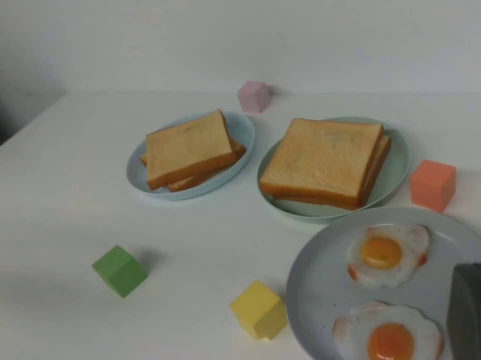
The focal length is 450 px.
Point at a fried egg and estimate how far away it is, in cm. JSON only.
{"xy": [382, 331], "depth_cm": 38.2}
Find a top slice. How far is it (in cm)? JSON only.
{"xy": [322, 159], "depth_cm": 51.9}
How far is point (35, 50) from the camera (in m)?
0.903
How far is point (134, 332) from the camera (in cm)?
45.4
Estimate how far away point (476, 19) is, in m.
0.550
